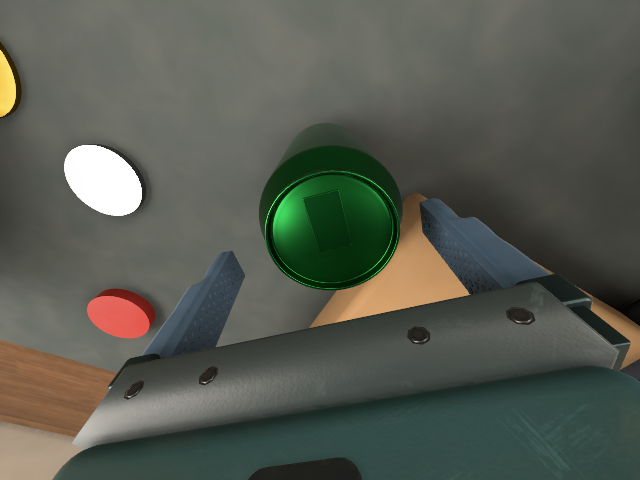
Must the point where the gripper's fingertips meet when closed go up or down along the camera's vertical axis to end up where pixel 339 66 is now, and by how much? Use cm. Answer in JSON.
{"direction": "up", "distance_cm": 12.3}

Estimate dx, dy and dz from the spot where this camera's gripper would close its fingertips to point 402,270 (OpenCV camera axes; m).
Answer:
(0.063, 0.024, 0.054)

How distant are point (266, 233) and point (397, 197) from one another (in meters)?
0.054

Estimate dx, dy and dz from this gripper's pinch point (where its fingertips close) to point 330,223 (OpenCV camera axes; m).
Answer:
(0.001, -0.007, -0.053)

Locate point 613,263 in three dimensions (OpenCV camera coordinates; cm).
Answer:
(30.1, 2.4, 26.4)

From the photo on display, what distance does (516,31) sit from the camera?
0.172 meters

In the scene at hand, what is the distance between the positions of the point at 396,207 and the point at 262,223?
2.17 inches

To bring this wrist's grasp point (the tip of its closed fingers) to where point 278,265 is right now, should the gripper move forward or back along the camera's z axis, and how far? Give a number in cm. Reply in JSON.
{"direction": "back", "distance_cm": 4.6}

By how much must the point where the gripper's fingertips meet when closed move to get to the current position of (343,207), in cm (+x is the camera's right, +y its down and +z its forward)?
(0.6, -1.3, -5.5)

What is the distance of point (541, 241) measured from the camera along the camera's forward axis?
0.824 ft

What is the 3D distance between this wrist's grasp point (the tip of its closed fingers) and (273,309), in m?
0.171

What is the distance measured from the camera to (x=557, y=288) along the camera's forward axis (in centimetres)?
6.9

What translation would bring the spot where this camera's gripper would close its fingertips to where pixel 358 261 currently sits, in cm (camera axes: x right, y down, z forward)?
(1.3, 0.8, -4.3)

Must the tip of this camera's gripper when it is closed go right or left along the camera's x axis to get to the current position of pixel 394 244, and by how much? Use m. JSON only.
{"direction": "right", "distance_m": 0.026}

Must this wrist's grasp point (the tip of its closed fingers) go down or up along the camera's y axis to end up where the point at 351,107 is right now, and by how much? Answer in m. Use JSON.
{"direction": "up", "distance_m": 0.101}

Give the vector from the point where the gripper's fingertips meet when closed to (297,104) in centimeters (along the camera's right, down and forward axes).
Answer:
(-2.0, -10.2, 4.0)

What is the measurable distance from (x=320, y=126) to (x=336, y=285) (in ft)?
0.352

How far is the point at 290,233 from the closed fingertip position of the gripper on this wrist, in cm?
5.2

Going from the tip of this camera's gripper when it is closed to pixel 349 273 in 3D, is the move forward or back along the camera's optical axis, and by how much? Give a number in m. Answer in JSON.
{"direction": "back", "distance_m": 0.040}

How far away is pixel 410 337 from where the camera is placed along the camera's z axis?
5.6 centimetres
